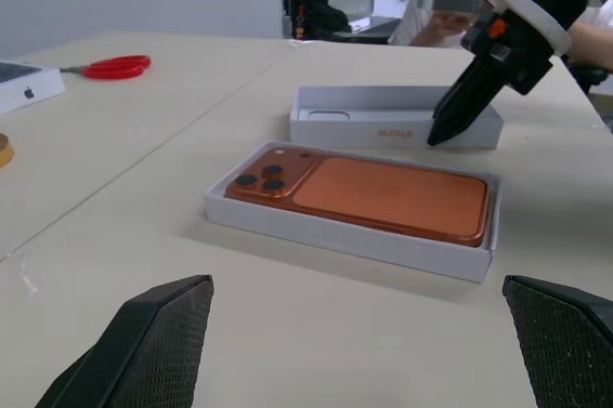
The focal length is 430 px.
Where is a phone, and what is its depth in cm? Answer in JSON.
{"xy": [429, 204], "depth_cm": 25.8}
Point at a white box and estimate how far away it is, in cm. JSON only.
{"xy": [441, 258], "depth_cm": 22.7}
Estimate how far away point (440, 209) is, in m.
0.25
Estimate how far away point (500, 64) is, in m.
0.29
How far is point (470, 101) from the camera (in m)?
0.33
